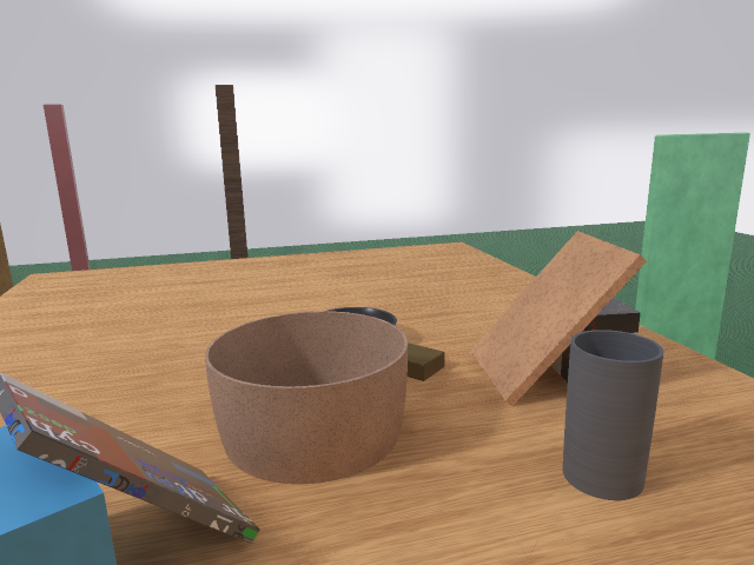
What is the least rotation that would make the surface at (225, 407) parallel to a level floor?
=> 87°
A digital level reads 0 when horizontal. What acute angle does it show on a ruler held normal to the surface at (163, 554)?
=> 90°
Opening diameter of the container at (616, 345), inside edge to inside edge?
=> 5.0 centimeters
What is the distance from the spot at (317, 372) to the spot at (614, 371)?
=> 26.3 centimeters
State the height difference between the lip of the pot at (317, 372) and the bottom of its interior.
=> 6.7 centimeters
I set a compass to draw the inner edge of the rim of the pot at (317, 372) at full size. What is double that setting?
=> 14.6 centimeters
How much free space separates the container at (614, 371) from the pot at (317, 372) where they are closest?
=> 11.2 centimeters
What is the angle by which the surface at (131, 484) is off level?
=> 90°
